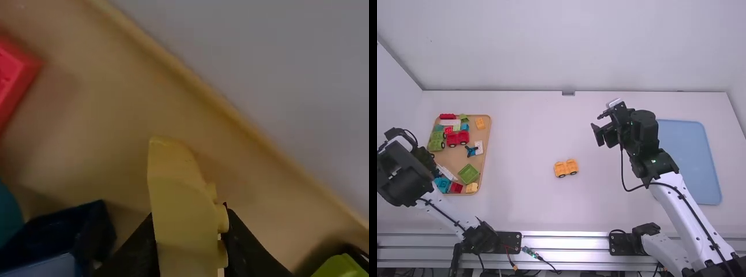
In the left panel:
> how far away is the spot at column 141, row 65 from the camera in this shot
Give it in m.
I'd estimate 0.081 meters.
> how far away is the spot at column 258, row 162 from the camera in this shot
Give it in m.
0.102 meters from the camera.
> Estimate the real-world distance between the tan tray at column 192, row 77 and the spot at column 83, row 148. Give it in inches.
Somewhere around 2.0 inches.
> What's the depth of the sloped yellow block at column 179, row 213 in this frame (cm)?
I'd estimate 7.1 centimeters.
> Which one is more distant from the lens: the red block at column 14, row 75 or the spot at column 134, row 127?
The farther one is the spot at column 134, row 127.
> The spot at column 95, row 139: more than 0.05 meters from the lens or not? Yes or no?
yes
